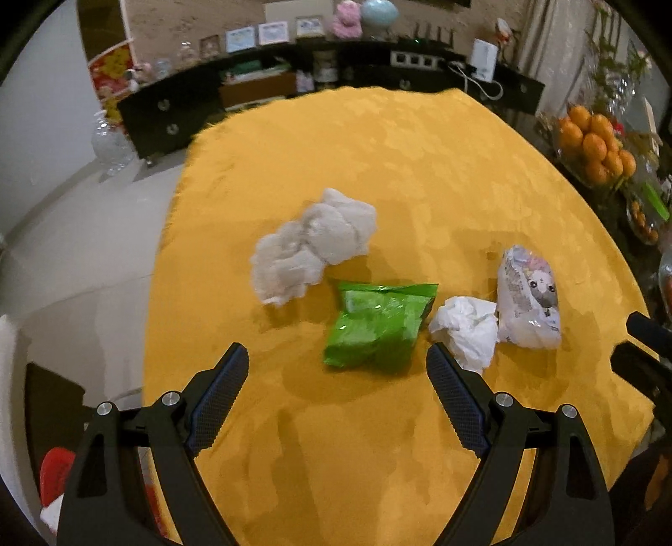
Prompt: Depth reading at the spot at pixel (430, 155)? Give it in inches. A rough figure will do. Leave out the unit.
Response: 11

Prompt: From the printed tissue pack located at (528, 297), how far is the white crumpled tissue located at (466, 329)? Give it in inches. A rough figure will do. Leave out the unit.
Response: 2

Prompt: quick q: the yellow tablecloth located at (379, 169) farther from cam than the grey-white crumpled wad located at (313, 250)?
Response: yes

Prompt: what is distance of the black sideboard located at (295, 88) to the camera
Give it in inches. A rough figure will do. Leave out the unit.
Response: 38

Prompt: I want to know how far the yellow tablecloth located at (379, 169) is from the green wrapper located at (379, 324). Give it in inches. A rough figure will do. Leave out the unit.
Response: 7

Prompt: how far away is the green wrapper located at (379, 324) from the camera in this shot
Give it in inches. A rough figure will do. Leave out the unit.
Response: 6

